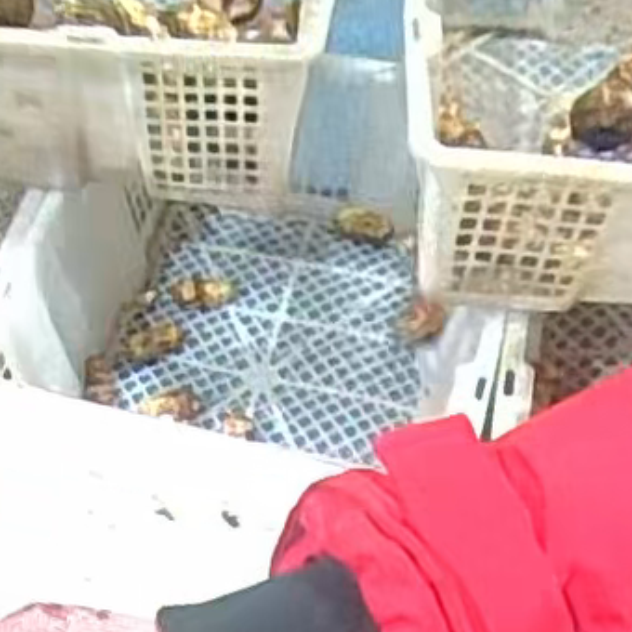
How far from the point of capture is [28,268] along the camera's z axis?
2.765 ft

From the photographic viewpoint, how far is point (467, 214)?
28.74 inches

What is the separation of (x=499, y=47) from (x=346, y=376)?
0.296 m

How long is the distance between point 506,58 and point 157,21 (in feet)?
0.943

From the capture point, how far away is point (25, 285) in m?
0.827

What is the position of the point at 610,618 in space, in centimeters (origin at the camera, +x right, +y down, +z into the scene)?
(8.6, 8.9, 34.8)

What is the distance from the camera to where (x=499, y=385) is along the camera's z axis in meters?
0.788

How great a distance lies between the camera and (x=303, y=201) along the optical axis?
3.553 feet

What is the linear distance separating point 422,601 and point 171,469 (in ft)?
0.957

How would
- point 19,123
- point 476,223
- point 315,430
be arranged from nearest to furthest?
point 476,223
point 19,123
point 315,430

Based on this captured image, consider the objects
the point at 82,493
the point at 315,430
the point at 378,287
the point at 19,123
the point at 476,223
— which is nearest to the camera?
the point at 82,493

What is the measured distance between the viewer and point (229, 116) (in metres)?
0.803

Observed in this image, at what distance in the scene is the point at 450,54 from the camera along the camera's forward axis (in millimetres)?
969

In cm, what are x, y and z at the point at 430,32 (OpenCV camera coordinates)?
(7.1, -18.0, 75.3)

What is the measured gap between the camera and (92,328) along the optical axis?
36.11 inches

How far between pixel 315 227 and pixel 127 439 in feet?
1.624

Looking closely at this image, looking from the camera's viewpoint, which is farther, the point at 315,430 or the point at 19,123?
the point at 315,430

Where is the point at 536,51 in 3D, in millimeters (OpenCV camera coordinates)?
(175, -213, 962)

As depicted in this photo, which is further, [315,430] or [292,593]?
[315,430]

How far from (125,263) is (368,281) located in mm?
217

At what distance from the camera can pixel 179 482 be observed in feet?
1.970

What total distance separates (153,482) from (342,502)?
283mm
